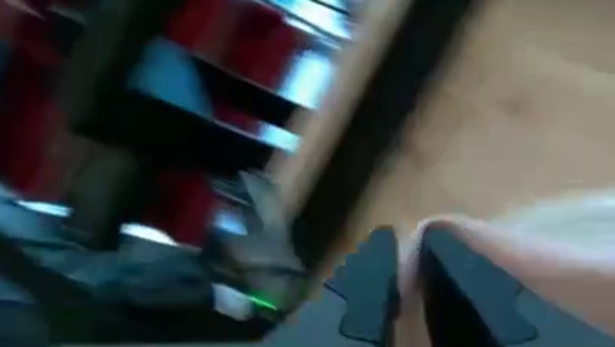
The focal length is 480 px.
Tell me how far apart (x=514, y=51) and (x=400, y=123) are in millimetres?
106

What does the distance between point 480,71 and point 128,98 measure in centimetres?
44.9

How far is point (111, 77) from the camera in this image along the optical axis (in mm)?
604

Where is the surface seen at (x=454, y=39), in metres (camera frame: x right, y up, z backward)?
(0.114, 0.104, -0.360)

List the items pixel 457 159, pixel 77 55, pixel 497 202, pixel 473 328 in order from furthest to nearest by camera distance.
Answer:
pixel 77 55, pixel 457 159, pixel 497 202, pixel 473 328

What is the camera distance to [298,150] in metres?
0.523

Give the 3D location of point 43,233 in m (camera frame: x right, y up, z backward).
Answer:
(-0.199, -0.046, -0.396)

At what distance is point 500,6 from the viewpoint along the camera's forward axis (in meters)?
0.330

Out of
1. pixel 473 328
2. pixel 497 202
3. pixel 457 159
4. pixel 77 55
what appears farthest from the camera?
pixel 77 55

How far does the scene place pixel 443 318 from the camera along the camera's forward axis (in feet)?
0.283

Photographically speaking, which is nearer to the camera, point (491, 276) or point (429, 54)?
point (491, 276)

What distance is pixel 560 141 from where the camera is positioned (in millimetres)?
245

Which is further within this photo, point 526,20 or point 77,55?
point 77,55

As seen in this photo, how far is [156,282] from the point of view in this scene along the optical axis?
1.264 ft

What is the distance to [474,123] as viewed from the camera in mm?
310

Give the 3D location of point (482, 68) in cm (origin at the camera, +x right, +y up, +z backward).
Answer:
(12.3, 7.3, -32.4)

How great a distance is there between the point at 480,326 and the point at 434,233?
1.29 inches

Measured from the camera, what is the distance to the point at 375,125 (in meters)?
0.396

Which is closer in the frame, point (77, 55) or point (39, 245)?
point (39, 245)

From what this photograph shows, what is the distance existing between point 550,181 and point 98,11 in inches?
21.68

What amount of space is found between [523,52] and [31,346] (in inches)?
16.02

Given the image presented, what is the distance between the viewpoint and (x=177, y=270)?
1.329ft

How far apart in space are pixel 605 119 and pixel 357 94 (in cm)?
24.0
